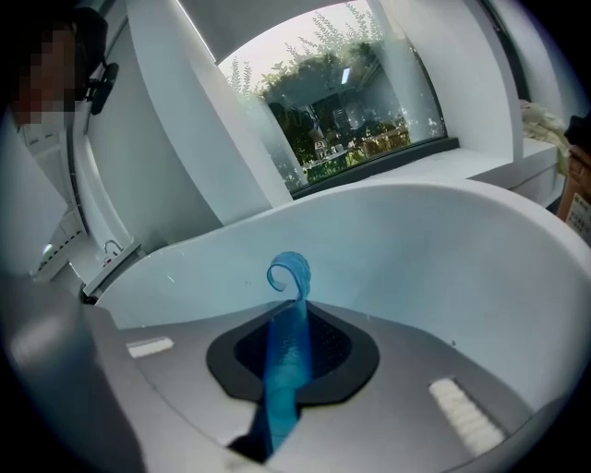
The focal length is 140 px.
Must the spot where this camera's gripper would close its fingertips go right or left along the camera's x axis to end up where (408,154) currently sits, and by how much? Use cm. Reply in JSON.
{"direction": "right", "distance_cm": 46.4}

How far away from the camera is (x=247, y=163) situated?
336mm

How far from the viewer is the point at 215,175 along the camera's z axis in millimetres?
358

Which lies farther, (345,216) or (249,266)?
(249,266)

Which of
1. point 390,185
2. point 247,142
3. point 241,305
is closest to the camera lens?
point 390,185

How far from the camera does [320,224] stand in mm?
299

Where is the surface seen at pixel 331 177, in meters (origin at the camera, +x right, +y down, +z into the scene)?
(0.147, -0.246, 0.571)

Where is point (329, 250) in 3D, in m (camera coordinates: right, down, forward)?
(0.074, 0.039, 0.325)

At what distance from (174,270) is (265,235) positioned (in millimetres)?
494

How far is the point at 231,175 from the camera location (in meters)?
0.354

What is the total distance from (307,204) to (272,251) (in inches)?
6.57

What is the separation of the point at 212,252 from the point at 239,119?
46.0 centimetres

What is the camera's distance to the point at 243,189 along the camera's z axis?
0.371 m

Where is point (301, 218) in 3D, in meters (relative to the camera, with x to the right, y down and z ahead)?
(0.008, -0.036, 0.311)

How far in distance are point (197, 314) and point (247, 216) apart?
0.576 m

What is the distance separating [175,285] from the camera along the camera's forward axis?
50.0 centimetres

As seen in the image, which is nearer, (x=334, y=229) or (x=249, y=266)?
(x=334, y=229)

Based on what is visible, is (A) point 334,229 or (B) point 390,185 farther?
(A) point 334,229

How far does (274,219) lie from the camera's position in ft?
1.093

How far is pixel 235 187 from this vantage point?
0.370 m

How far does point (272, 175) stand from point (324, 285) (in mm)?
401

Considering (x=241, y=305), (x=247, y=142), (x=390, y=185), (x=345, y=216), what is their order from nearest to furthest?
(x=390, y=185) → (x=345, y=216) → (x=247, y=142) → (x=241, y=305)

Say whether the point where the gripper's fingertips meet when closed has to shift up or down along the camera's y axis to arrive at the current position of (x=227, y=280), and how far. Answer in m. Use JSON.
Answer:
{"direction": "down", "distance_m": 0.118}

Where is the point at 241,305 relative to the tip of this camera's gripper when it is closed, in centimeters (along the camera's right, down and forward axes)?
(-22.1, 23.4, 40.0)

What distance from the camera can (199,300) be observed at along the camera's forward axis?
52.1cm

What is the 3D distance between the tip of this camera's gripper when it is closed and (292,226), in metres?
0.232

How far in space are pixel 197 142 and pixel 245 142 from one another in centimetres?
14.4
